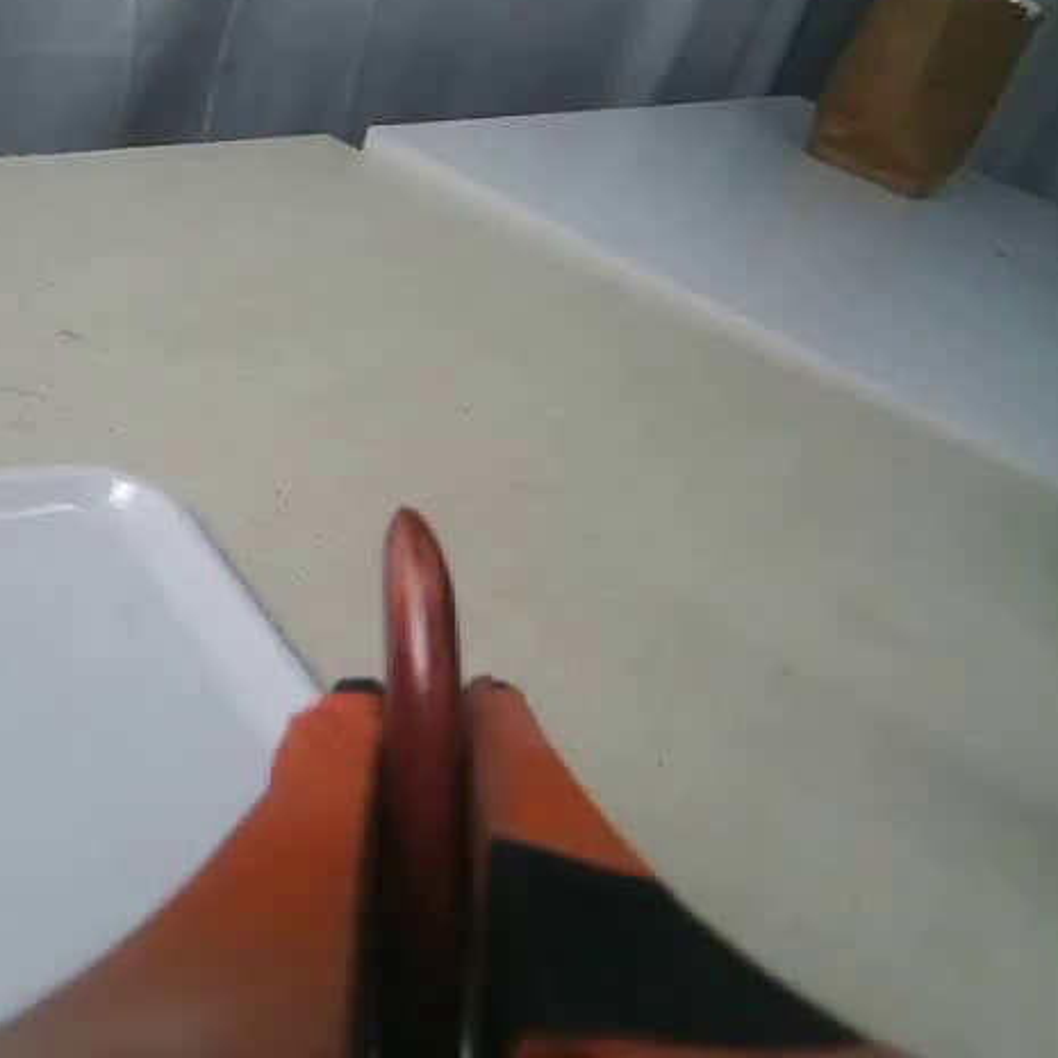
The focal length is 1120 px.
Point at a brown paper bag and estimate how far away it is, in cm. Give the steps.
Position in the image: (915, 85)
Edges: (850, 44), (988, 113)
Apparent span = sqrt((988 - 850)^2 + (113 - 44)^2) = 154 px
Real span ≈ 18.1 cm
Depth = focal length * real span / apparent span = 1120 * 18.1 / 154 = 131.6 cm
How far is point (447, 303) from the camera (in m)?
0.646
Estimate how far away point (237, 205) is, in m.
0.676
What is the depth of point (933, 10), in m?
1.267
